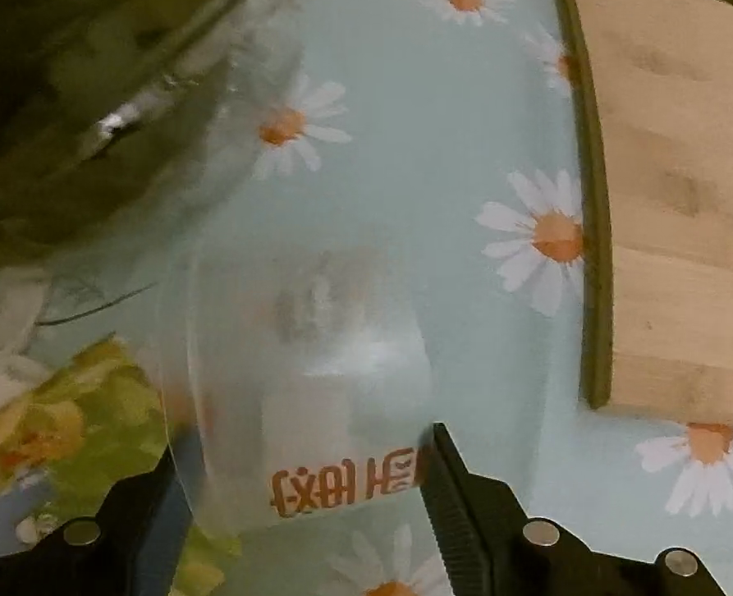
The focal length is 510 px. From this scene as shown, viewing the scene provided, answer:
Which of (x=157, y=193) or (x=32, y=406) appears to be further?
(x=157, y=193)

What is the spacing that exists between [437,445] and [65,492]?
0.107 m

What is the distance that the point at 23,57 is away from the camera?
3.19 inches

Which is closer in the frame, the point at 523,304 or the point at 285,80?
the point at 523,304

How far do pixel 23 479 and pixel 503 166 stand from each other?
0.212m

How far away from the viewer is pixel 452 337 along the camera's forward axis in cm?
17.9

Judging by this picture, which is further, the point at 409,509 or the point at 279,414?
the point at 409,509

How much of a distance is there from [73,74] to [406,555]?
17.2cm

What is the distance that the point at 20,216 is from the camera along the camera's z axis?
14.6 cm

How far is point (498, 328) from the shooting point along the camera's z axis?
0.583 feet

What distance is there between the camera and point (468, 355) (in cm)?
17.5

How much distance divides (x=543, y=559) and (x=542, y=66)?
0.740ft

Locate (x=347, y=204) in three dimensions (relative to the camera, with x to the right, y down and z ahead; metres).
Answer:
(-0.007, -0.038, 0.203)

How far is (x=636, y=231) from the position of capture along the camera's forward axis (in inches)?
6.63

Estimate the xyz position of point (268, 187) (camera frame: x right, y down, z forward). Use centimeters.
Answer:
(-4.1, -4.7, 21.0)

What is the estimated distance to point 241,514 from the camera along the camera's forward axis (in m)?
0.106

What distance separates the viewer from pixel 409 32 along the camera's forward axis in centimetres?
23.8
